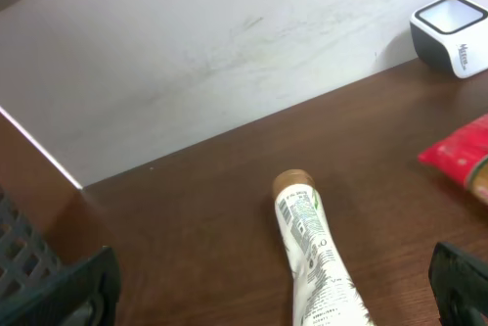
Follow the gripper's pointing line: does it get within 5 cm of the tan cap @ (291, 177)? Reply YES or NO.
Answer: NO
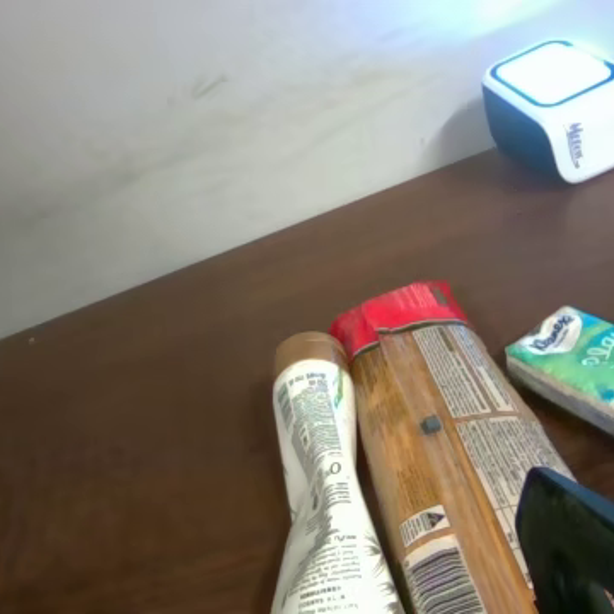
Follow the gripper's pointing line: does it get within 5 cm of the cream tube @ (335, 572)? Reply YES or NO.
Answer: NO
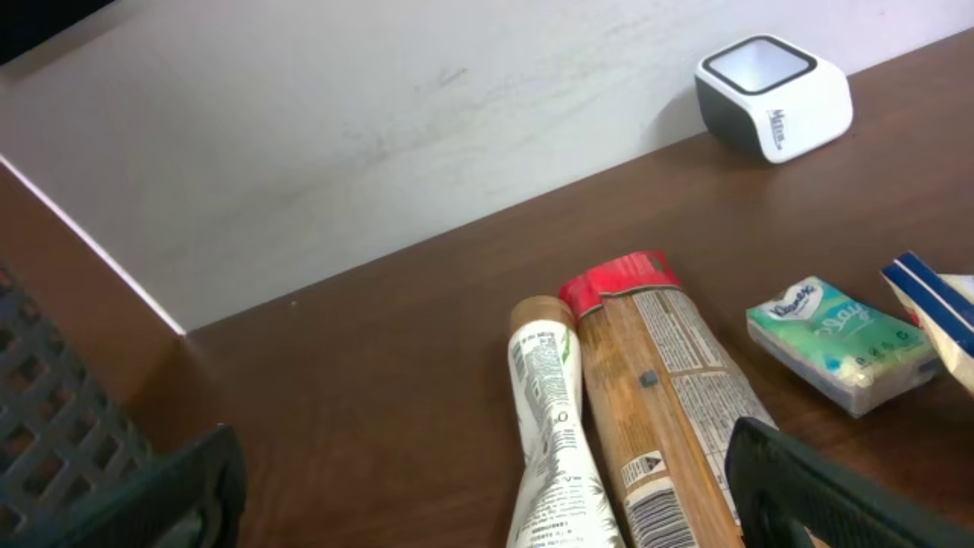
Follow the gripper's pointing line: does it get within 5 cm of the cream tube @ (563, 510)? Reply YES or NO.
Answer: NO
